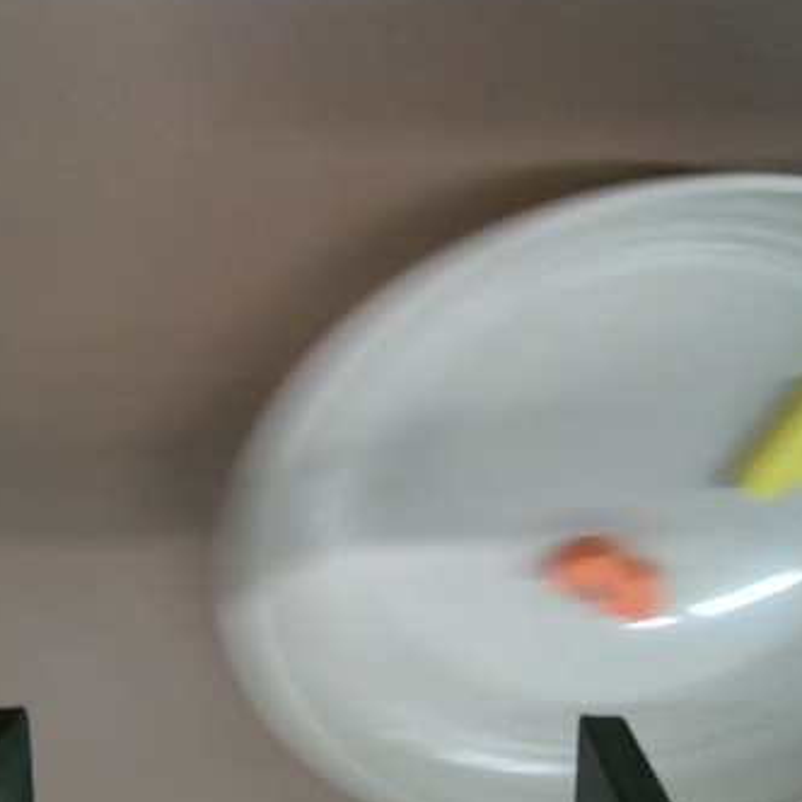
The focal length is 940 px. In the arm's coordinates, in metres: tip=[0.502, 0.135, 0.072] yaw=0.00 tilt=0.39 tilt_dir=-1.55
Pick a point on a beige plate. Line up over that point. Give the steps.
Beige plate: pixel (392, 440)
Going straight down, the gripper lands at: (322, 507)
Offset right in the picture ≈ 0.017 m
Offset up in the picture ≈ 0.016 m
Picture right, in the arm's axes = (cos(yaw), sin(yaw)) = (cos(0.00), sin(0.00)) = (1.000, 0.000)
Picture up, in the arm's axes = (-sin(yaw), cos(yaw)) = (0.000, 1.000)
Move = offset right · picture right + offset up · picture up = 0.017 · (1.000, 0.000) + 0.016 · (0.000, 1.000) = (0.017, 0.016) m
Target = tip + move = (0.502, 0.135) + (0.017, 0.016) = (0.519, 0.151) m
Distance to move = √(0.017² + 0.016²) = 0.023 m
Lined up to begin with (within 0.02 m)? 0.023 ≥ 0.02, so no
